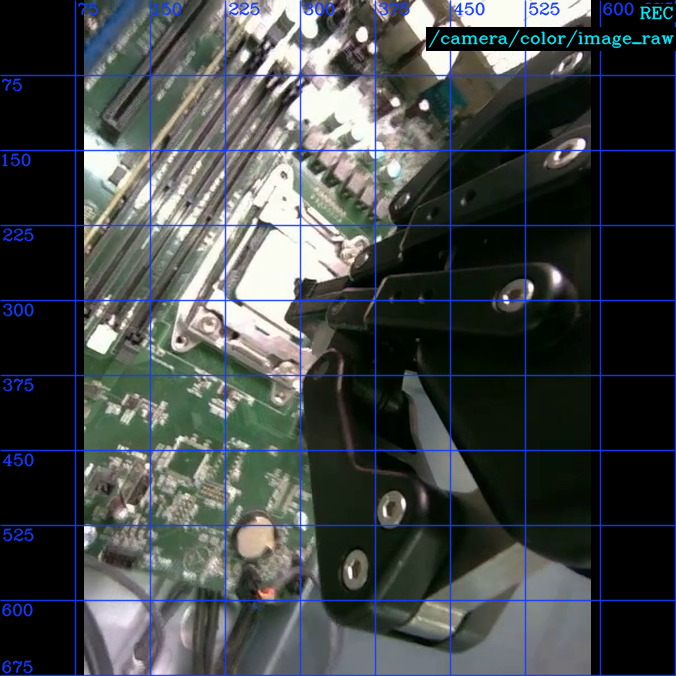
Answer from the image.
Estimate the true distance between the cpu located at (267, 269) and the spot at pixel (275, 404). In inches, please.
2.7 inches
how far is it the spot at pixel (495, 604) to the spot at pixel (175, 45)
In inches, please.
8.4 inches
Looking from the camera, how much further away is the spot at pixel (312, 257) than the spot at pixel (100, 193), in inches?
1.8 inches
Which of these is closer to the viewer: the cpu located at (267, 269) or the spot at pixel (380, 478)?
the spot at pixel (380, 478)
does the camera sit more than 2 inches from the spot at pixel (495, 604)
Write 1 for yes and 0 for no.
1
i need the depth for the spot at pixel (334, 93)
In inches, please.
8.6 inches
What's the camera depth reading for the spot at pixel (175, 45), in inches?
6.6 inches
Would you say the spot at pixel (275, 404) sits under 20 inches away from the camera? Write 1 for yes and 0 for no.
1
